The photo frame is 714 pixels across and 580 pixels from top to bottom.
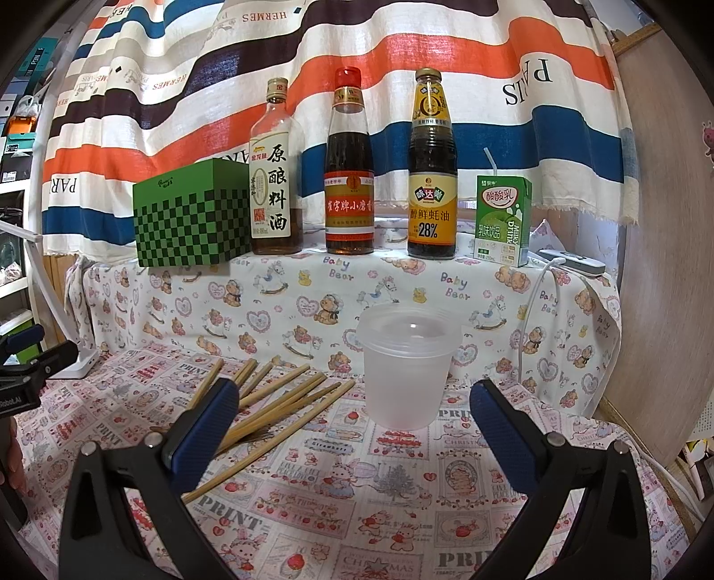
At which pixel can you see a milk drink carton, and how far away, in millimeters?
(502, 221), 276 millimeters

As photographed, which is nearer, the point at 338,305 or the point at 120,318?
the point at 338,305

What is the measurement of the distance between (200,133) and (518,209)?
1.544ft

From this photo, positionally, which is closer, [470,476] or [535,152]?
[470,476]

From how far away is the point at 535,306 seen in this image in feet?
0.911

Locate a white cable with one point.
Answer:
(529, 305)

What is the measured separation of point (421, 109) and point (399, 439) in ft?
1.144

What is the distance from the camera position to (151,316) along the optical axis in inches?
14.60

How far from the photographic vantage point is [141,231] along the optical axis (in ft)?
0.988

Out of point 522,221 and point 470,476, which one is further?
point 522,221

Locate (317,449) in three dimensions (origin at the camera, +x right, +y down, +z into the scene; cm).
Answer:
(-3.4, 13.1, 21.3)

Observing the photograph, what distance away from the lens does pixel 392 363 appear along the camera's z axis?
212 millimetres

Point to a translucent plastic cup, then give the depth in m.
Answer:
[408,363], 0.207 m

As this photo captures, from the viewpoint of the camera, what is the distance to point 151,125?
0.319m

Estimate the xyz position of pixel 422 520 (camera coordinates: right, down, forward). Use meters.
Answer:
(0.047, 0.153, 0.141)

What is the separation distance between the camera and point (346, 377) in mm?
332

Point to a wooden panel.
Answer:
(660, 267)

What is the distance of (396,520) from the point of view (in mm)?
143

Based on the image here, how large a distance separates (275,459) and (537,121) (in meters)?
0.427

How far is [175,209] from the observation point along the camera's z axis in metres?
0.282

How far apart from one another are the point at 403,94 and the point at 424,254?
20.8 cm
